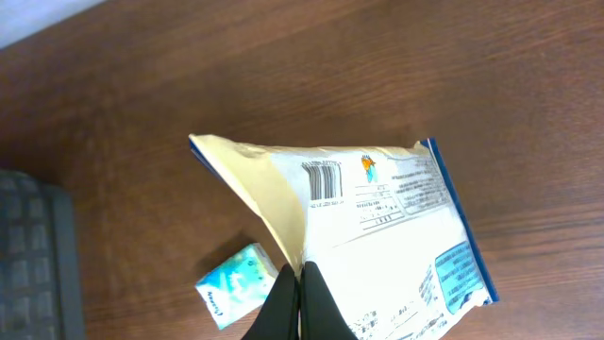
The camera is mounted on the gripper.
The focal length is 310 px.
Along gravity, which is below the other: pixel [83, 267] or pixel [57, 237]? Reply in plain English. The one that's lower is pixel [83, 267].
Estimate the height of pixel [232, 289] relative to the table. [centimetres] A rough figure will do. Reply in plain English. Pixel [232, 289] is 3cm above the table.
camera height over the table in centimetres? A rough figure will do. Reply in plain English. The lens's height over the table is 30cm.
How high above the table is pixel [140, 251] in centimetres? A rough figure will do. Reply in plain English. Measured up from the table, pixel [140, 251] is at 0cm.
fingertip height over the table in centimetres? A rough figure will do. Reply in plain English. To bring its tips level with the table, the hand must descend 21cm.
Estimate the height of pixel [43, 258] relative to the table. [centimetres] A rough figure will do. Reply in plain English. Pixel [43, 258] is 5cm above the table.
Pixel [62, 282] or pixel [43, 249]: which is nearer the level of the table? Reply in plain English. The one that's lower is pixel [62, 282].
